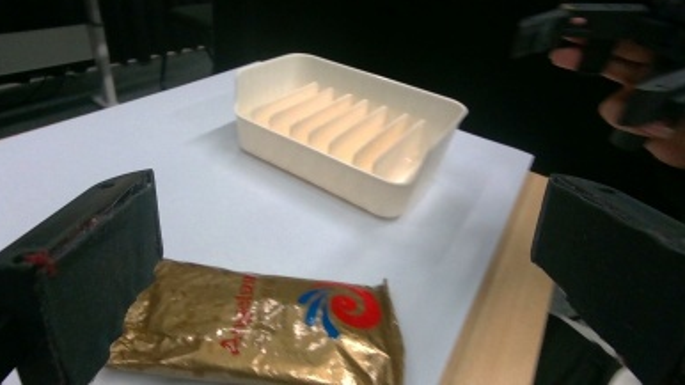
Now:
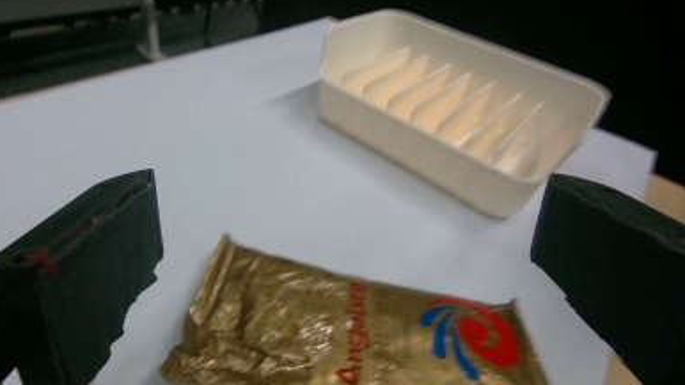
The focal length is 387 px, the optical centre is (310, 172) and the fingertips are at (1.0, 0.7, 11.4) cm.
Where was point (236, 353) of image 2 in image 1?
[142, 338]
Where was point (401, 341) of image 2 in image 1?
[279, 316]
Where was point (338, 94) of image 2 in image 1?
[250, 126]
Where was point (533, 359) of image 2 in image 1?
[393, 322]
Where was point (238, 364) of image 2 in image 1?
[142, 346]
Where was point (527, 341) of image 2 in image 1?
[391, 310]
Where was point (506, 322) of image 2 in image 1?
[376, 297]
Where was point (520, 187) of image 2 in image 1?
[398, 190]
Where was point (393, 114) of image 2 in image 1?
[294, 139]
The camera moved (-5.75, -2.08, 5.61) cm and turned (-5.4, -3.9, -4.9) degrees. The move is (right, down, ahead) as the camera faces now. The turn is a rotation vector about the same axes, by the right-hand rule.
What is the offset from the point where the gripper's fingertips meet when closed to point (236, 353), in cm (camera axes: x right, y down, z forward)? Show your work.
In image 1: (142, 338)
Lens distortion: small
Corrected for the turn = (142, 338) rotated by (5.4, 3.9, 4.9) degrees = (166, 280)
Shift in y = 280 - 353 = -73 px
Pixels from centre = 280 - 172 = 108 px
Depth = (focal length * move down - pixels from centre * move ahead) / shift = (387 * (-2.08) - 108 * 5.61) / (-73) = (-804.96 - 605.88) / (-73) = -1410.84 / (-73) = 19.3 cm
Right of the camera = (x - centre x) * depth / focal length = (236 - 310) * 19.3 / 387 = -3.7 cm
Down from the camera = (y - centre y) * depth / focal length = (353 - 172) * 19.3 / 387 = 9.0 cm
Offset = (right, down, depth) - fingertips = (-3.7, 9.0, 19.3) - (1.0, 0.7, 11.4) = (-4.7, 8.3, 7.9) cm
Between the fingers? no
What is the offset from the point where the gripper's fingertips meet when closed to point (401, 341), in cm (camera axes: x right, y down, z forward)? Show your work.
In image 1: (279, 316)
Lens distortion: small
Corrected for the turn = (279, 316) rotated by (5.4, 3.9, 4.9) degrees = (296, 273)
Shift in x = 296 - 401 = -105 px
Pixels from centre = 296 - 310 = -14 px
Depth = (focal length * move right - pixels from centre * move ahead) / shift = (387 * (-5.75) - (-14) * 5.61) / (-105) = (-2225.25 - (-78.54)) / (-105) = -2146.71 / (-105) = 20.4 cm
Right of the camera = (x - centre x) * depth / focal length = (401 - 310) * 20.4 / 387 = 4.8 cm
Down from the camera = (y - centre y) * depth / focal length = (341 - 172) * 20.4 / 387 = 8.9 cm
Offset = (right, down, depth) - fingertips = (4.8, 8.9, 20.4) - (1.0, 0.7, 11.4) = (3.8, 8.2, 9.0) cm
Between the fingers? no
